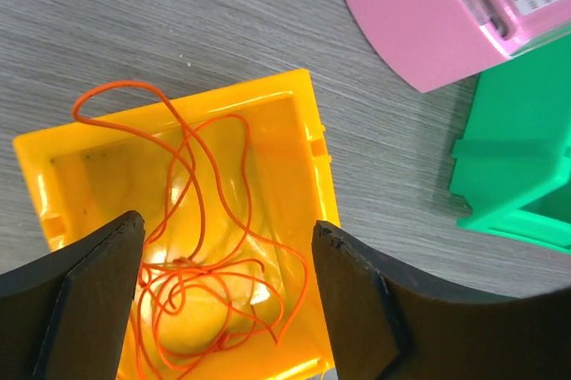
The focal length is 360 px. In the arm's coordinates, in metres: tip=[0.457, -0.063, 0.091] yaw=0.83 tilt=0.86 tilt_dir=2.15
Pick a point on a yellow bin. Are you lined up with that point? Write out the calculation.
Yellow bin: pixel (95, 170)
Where the gripper would land if lowered straight down: (194, 206)
Error right in the image ≈ -0.056 m
Error up in the image ≈ 0.022 m
Image right, in the arm's axes = (cos(yaw), sin(yaw)) = (cos(0.83), sin(0.83)) = (0.675, 0.738)
Image up, in the arm's axes = (-sin(yaw), cos(yaw)) = (-0.738, 0.675)
Move = error right × image right + error up × image up = -0.056 × (0.675, 0.738) + 0.022 × (-0.738, 0.675) = (-0.054, -0.026) m
Goal = tip + move = (0.457, -0.063) + (-0.054, -0.026) = (0.403, -0.089) m
Length of the move = √((-0.054)² + (-0.026)²) = 0.060 m
Lined up (within 0.02 m)? 0.060 ≥ 0.02, so no
